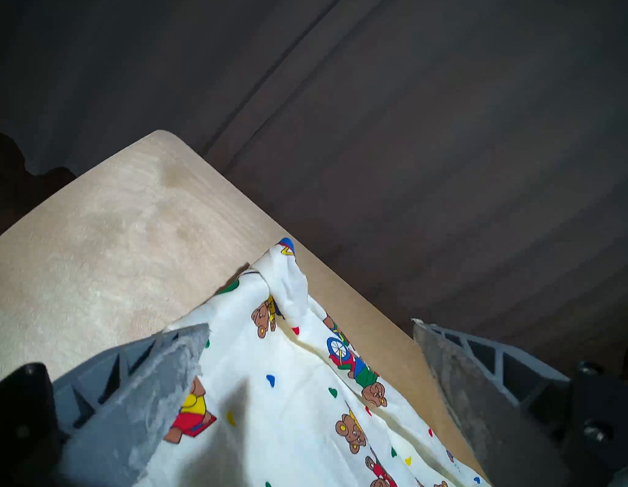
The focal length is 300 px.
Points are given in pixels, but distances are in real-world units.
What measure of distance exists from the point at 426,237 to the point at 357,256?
0.744 ft

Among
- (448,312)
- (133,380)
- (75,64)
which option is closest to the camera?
(133,380)

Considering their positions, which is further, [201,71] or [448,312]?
[448,312]

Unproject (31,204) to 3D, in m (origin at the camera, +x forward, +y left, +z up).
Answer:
(0.823, 0.911, 0.128)

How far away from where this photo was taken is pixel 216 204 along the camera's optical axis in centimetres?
28.7

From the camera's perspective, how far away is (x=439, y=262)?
3.166ft

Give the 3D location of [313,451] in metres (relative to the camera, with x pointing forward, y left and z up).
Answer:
(0.192, 0.000, -0.143)

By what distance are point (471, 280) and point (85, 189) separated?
1.082m

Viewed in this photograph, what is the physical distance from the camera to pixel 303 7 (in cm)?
59.4

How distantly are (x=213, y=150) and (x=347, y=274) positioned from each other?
0.583 metres

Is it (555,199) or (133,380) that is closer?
(133,380)

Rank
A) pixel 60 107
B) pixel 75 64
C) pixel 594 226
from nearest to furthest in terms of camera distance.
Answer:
pixel 75 64 < pixel 60 107 < pixel 594 226

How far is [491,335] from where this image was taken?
1170 millimetres

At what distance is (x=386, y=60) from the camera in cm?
65.3

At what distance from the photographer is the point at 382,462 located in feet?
0.714

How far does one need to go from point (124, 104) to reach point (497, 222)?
110.4cm

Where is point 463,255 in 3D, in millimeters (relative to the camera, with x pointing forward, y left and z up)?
(940, -485, -39)

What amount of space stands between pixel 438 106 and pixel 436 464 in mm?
728

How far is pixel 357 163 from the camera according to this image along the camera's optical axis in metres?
0.804

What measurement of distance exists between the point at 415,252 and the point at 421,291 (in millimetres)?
181

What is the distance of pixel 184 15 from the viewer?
60.1cm

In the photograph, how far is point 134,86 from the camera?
696 mm

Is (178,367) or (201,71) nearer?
(178,367)
